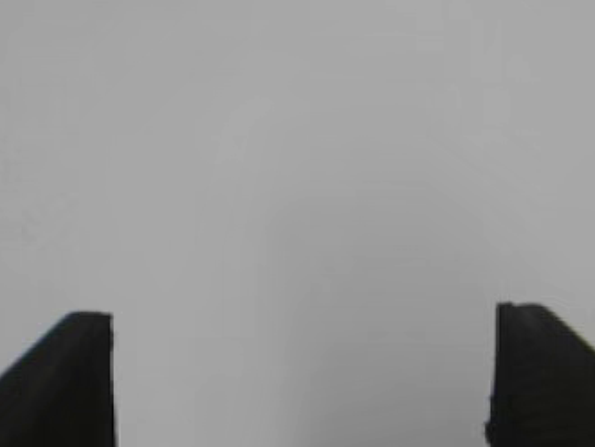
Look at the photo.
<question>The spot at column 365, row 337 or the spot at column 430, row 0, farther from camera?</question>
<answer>spot at column 430, row 0</answer>
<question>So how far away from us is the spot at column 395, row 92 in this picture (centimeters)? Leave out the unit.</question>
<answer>44.7</answer>
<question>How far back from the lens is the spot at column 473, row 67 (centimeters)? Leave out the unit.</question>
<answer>45.4</answer>
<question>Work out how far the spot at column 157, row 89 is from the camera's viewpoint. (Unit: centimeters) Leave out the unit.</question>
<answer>45.9</answer>
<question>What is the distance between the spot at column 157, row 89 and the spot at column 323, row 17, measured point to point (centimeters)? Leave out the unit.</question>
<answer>9.9</answer>
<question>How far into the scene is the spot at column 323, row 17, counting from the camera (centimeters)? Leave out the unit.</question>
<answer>48.0</answer>
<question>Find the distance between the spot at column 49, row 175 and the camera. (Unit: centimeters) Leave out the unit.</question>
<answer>43.3</answer>
